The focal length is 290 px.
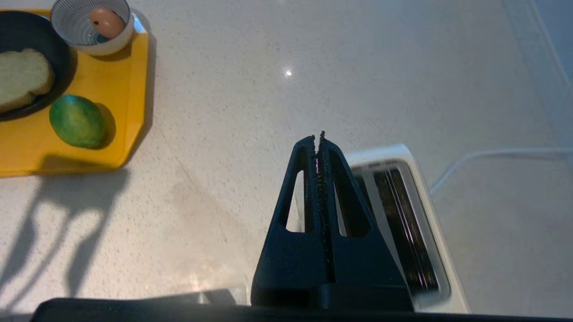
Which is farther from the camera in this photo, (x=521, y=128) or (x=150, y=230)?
(x=521, y=128)

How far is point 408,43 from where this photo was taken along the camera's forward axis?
54.8 centimetres

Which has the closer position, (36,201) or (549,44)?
(36,201)

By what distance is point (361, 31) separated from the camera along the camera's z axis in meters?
0.550

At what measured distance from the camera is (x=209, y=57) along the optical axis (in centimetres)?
51.3

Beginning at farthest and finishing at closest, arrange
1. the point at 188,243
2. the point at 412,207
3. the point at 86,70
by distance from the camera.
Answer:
the point at 86,70 → the point at 188,243 → the point at 412,207

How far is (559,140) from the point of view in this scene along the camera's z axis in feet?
1.645

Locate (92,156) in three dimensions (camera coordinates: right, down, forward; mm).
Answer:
(-307, -10, 449)

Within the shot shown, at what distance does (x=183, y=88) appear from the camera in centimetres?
49.3

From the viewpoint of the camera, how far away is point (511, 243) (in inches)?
17.66

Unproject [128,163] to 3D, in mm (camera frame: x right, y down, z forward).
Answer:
(-251, 1, 450)

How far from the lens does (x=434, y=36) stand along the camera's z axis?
1.831ft

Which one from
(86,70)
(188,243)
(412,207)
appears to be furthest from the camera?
(86,70)

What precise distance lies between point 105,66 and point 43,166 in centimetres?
19.2

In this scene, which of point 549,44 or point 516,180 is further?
point 549,44

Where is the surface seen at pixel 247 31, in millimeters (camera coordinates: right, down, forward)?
(-76, -245, 535)

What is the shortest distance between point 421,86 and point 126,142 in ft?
1.665

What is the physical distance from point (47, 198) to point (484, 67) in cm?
77.6

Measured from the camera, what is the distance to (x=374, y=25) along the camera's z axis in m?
0.556

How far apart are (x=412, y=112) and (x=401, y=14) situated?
21.7 centimetres

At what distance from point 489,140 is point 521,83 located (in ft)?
0.475

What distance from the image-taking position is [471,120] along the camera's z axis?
507 millimetres

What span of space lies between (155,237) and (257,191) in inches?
6.42
